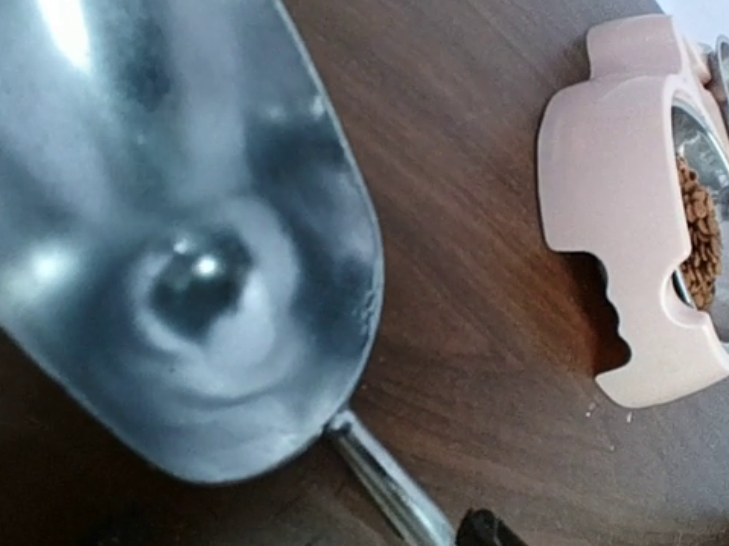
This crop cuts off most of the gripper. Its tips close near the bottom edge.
> How far must I push the gripper forward so the fingertips line up with the small bowl seen at 697,145? Roughly is fine. Tell me briefly.
Approximately 0.15 meters.
> Where's the small bowl seen at 697,145 relative to the claw, left or right? Tell me briefly.
Right, judging by the image.
